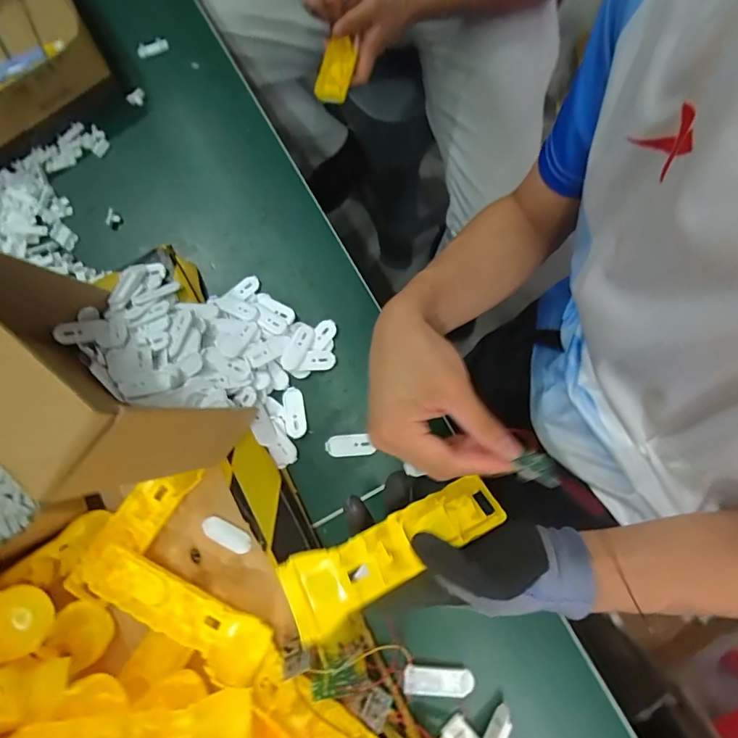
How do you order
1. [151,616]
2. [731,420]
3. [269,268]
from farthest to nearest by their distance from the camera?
[269,268] → [151,616] → [731,420]

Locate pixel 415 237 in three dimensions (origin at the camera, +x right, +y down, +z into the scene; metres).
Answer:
(0.121, -0.341, 1.124)

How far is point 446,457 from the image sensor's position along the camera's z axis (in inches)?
10.81

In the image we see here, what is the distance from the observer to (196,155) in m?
0.485

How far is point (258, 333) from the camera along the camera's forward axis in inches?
17.02

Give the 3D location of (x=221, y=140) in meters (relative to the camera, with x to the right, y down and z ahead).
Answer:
(-0.165, -0.255, 0.484)

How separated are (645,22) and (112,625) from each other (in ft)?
1.964

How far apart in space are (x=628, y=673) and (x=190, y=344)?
2.037 feet

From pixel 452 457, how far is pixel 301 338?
21.8cm

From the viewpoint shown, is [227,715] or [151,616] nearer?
[227,715]

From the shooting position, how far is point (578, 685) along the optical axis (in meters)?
0.377

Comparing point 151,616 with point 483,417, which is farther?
point 151,616

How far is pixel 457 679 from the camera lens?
14.57 inches

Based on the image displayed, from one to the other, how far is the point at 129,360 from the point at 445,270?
0.983 feet

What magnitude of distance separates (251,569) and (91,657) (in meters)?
0.158

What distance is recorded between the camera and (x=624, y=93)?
0.279 meters

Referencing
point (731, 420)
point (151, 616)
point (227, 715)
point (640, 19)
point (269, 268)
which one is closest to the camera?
point (640, 19)

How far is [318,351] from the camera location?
435 mm

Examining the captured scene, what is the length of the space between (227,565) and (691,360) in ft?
1.319

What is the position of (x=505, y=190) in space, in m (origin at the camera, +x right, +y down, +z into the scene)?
(0.215, -0.281, 0.682)

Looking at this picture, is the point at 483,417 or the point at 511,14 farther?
the point at 511,14

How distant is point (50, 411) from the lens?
0.752ft

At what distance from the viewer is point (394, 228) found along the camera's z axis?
1.055m
